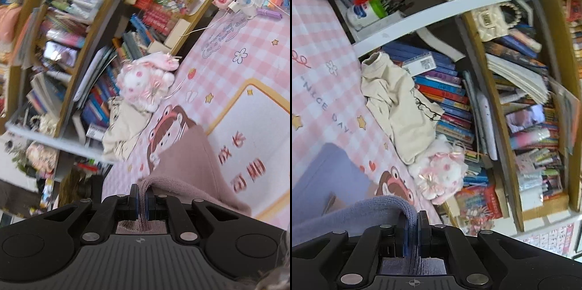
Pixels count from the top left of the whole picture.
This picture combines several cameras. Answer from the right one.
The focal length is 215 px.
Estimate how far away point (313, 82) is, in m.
0.33
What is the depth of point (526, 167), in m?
0.69
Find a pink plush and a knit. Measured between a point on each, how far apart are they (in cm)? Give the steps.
Pink plush: pixel (440, 173), depth ≈ 64.3 cm
Knit: pixel (333, 184), depth ≈ 31.0 cm
Gap across the image ≈ 19.9 cm
Depth gap = 64.3 − 31.0 = 33.3 cm
Straight-line distance = √(gap across the image² + depth gap²) = √(19.9² + 33.3²) = 38.8 cm
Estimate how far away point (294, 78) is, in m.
0.28
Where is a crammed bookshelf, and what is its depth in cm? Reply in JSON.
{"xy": [515, 109], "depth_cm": 64.9}
